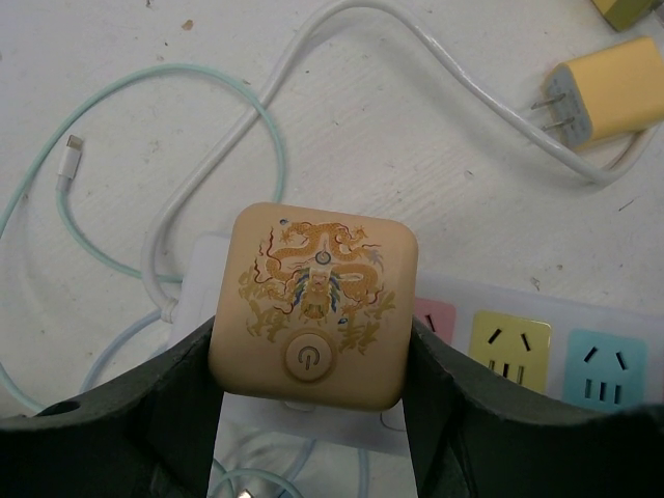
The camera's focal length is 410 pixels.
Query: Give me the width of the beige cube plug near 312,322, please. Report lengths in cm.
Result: The beige cube plug near 312,322: about 5.2 cm.
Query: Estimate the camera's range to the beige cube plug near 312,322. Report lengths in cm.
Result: That's 10.7 cm.
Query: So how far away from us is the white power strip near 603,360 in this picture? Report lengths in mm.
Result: The camera is 169 mm from the white power strip near 603,360.
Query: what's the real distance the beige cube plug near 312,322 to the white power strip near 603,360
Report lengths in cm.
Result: Approximately 13.7 cm.
